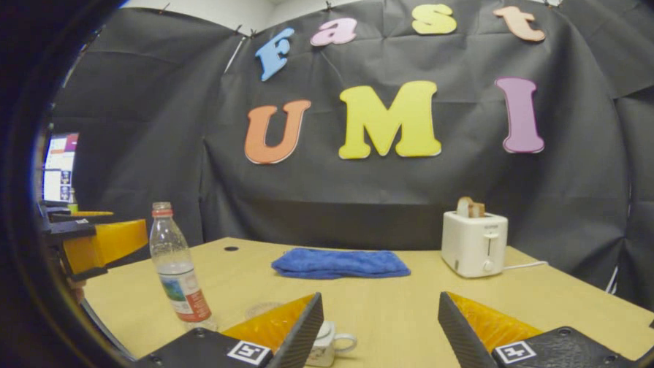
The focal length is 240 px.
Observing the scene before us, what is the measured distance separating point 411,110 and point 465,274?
62.3 centimetres

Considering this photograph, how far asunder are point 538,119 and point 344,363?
34.71 inches

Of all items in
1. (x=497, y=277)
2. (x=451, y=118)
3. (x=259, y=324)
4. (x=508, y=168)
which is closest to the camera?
(x=259, y=324)

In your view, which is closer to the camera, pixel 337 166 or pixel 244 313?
pixel 244 313

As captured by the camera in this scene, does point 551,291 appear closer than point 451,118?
Yes

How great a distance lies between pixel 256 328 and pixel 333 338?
0.577ft

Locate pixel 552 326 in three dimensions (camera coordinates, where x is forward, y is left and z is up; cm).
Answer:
(16.1, -32.5, -25.7)

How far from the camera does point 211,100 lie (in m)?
1.134

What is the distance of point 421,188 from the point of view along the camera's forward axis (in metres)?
0.706

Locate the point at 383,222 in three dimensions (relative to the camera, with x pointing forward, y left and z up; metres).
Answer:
(0.760, -0.187, -0.147)

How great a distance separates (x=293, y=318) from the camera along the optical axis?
10.9cm

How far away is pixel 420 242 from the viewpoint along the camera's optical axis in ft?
2.358

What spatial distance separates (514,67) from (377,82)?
0.546 metres

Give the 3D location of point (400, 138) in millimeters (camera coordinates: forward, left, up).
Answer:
(764, -247, 182)

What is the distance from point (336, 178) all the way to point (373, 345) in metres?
0.645

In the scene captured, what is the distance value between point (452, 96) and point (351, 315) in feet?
2.620

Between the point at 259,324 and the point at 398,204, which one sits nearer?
the point at 259,324

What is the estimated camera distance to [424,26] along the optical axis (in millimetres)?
775

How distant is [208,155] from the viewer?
1.106 metres

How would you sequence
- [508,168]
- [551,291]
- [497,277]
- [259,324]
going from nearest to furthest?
[259,324]
[551,291]
[497,277]
[508,168]

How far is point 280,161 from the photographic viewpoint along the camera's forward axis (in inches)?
37.06

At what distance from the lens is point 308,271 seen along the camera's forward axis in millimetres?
546

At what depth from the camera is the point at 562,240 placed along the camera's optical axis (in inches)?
17.50
